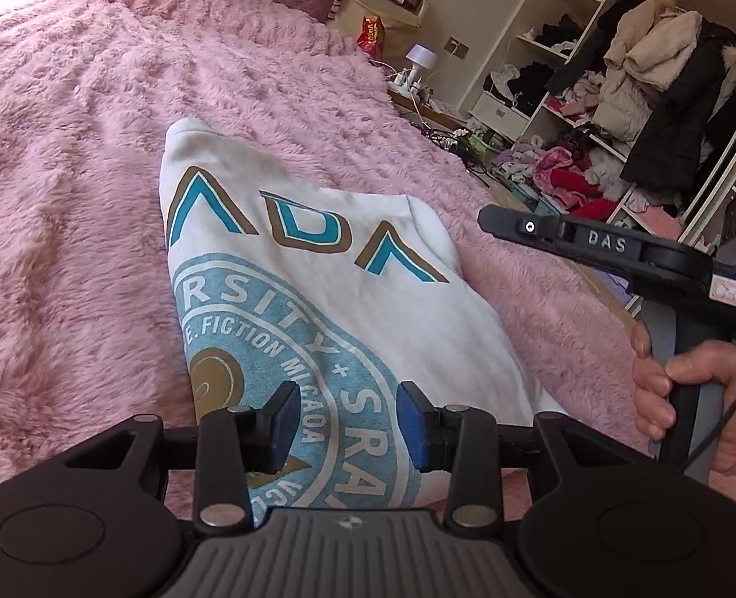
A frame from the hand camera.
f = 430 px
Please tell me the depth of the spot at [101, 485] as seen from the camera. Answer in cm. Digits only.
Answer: 5.9
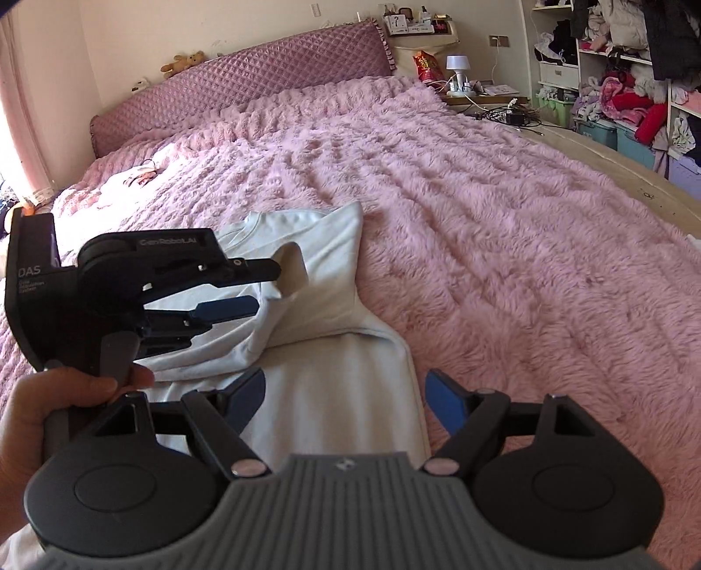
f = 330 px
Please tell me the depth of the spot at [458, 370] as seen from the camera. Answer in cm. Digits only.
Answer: 22.8
